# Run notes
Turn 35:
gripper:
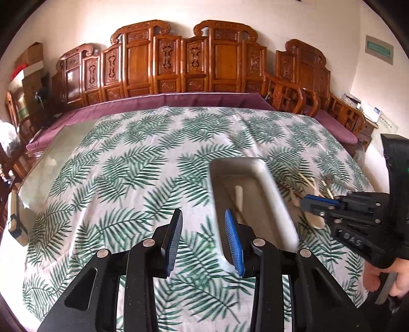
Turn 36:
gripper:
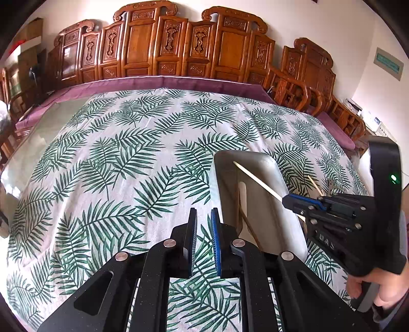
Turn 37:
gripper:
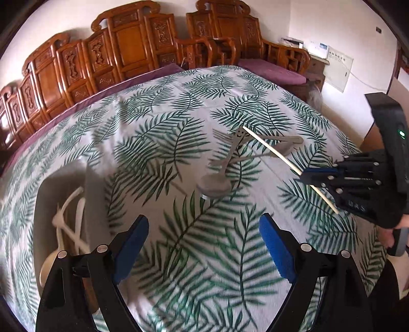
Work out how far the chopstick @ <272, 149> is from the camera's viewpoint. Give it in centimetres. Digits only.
22.9
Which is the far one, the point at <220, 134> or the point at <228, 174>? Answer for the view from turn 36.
point at <220, 134>
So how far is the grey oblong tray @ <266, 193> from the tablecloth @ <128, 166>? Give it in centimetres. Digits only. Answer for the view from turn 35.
32.9
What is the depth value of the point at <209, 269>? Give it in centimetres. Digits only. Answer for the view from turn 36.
19.1
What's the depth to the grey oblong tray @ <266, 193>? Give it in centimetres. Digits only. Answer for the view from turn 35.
30.5
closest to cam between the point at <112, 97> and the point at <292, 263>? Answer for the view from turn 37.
point at <292, 263>
